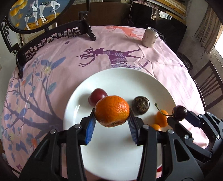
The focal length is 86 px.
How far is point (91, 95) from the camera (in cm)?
15.8
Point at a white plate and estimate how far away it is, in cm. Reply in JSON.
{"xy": [120, 160], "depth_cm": 12.9}
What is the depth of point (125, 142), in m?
0.151
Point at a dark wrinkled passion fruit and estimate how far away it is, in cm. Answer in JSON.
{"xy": [141, 105], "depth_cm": 16.8}
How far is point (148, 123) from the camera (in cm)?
17.2
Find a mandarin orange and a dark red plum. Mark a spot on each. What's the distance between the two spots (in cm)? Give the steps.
Mandarin orange: pixel (112, 111), depth ≈ 9.1 cm
Dark red plum: pixel (96, 95), depth ≈ 15.7 cm
Difference across the image ≈ 3.1 cm
Depth difference = 15.7 - 9.1 = 6.6 cm
Total distance = √(difference across the image² + depth difference²) = √(3.1² + 6.6²) = 7.3 cm
